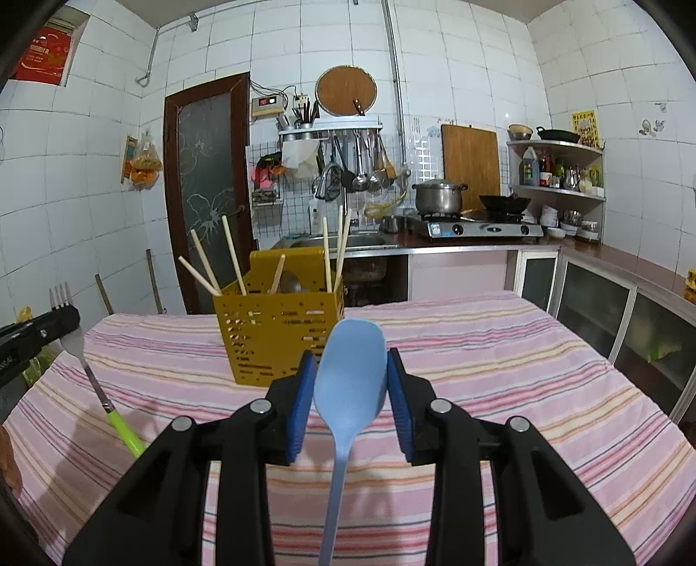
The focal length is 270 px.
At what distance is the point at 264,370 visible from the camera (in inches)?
12.37

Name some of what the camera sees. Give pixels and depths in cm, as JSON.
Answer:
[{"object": "light blue spoon", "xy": [352, 379], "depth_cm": 10.7}, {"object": "pot", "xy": [440, 198], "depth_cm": 117.6}, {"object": "pink striped cloth", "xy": [500, 370], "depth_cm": 30.4}, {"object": "dark door", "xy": [209, 192], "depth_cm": 147.0}, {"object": "yellow perforated utensil holder", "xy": [278, 335], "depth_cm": 29.7}]

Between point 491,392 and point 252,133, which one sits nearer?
point 491,392

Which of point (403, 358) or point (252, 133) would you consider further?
point (252, 133)

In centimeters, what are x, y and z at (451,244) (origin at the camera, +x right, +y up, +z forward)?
(44.3, 18.1, 109.4)

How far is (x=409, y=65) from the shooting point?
1.260 meters

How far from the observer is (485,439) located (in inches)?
2.43

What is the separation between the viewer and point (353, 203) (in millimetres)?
1499

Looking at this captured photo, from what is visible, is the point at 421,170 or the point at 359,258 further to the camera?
the point at 421,170

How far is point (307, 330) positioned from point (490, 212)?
4.746 ft

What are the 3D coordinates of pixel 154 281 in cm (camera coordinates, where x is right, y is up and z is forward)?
(-141.5, 2.9, 158.0)

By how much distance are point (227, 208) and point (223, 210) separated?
1.38 inches

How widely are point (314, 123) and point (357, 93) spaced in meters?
0.340

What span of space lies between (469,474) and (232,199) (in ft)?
5.688

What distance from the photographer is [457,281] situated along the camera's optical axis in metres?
1.183

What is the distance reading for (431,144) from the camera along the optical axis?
4.756 ft

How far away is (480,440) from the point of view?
2.43 inches

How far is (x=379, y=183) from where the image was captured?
56.91 inches
